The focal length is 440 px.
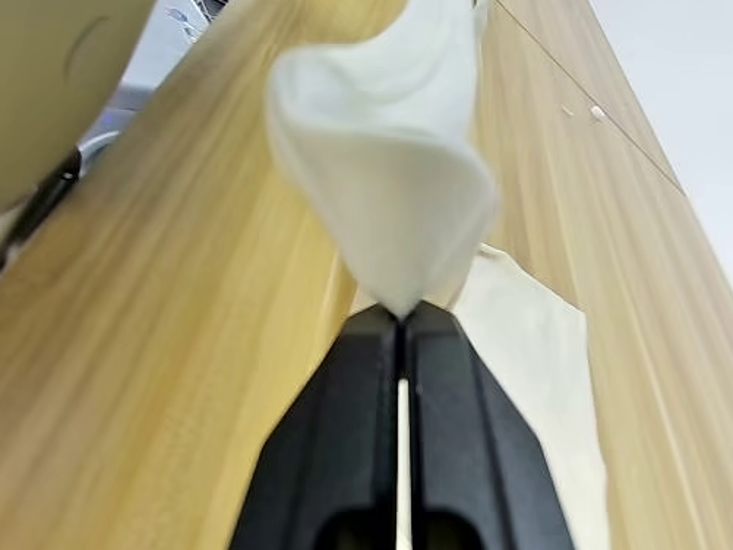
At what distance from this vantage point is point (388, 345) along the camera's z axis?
0.249 ft

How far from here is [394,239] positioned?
90 millimetres

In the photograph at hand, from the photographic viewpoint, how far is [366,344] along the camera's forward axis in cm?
7.6

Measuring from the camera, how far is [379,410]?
0.213 feet

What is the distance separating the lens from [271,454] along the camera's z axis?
0.202 feet

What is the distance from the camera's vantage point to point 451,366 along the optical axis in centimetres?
7.0

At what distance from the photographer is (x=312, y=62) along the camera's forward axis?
10.4 centimetres
